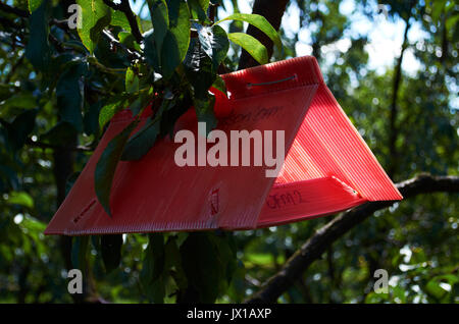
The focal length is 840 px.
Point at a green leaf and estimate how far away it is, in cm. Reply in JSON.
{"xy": [110, 166], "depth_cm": 75.6}
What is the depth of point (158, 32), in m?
0.689
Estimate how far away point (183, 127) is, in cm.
79.5
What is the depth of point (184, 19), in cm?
70.7
